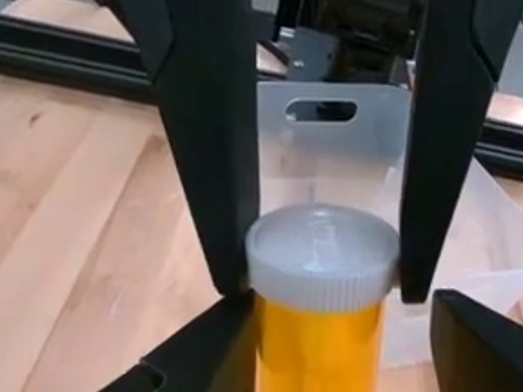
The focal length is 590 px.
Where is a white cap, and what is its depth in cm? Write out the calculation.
Pixel: (322, 245)
Edge pixels: (249, 257), (396, 257)
Size in pixels = 396 - 249 = 147 px
True size ~ 2.4 cm
Depth = focal length * true size / size in pixels = 590 * 2.4 / 147 = 9.6 cm
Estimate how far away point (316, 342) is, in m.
0.097
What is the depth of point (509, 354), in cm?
7.7
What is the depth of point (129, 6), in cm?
9.1
